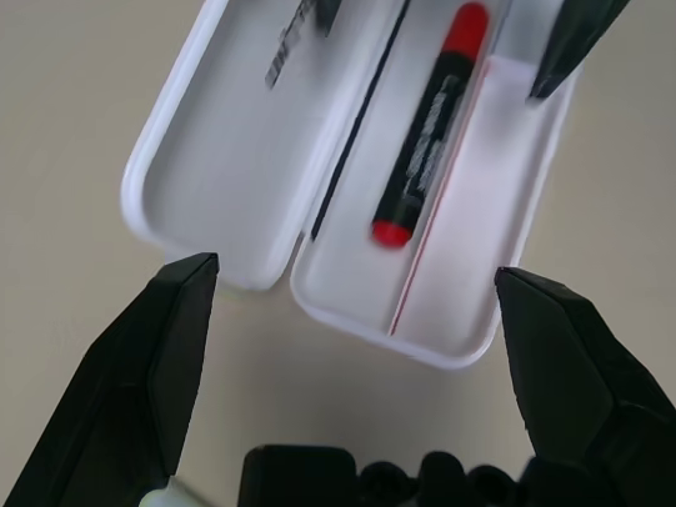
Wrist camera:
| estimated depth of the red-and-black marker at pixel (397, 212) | 21 centimetres |
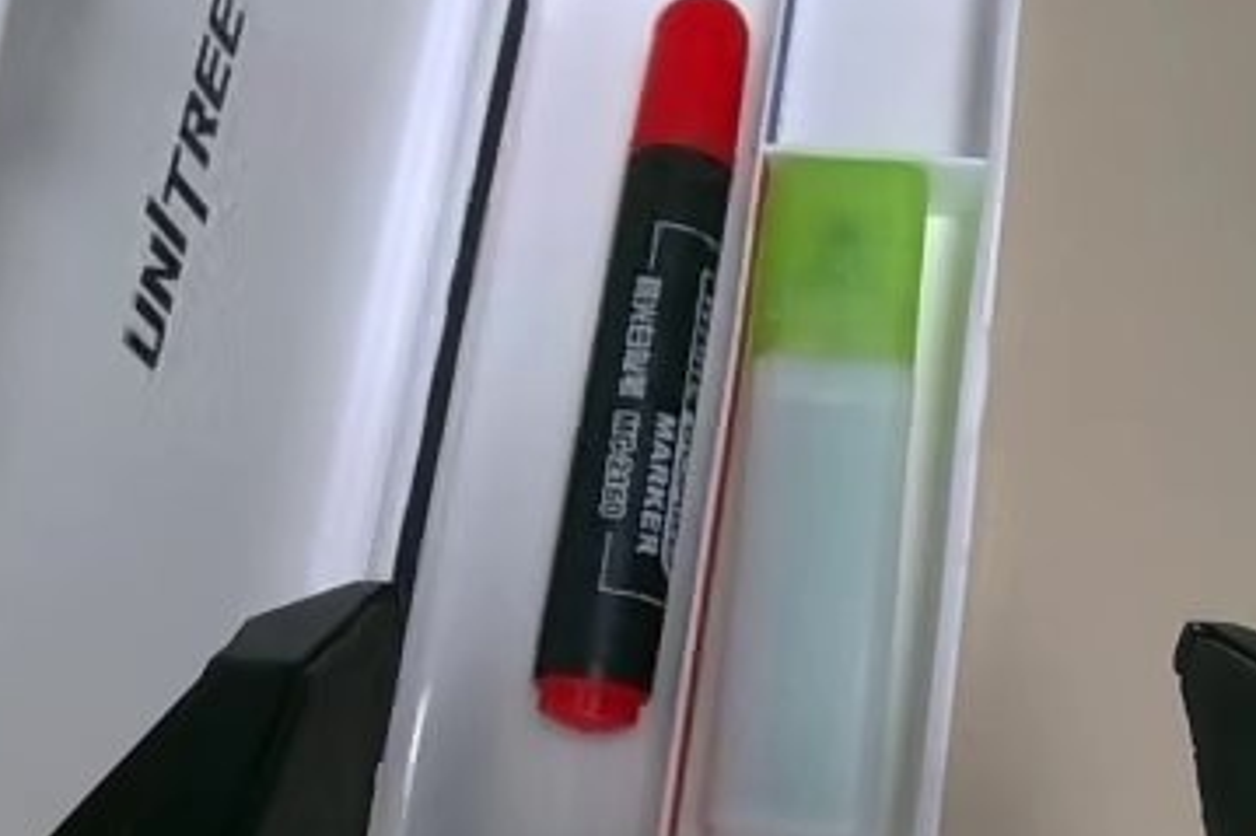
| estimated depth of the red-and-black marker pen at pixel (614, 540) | 21 centimetres |
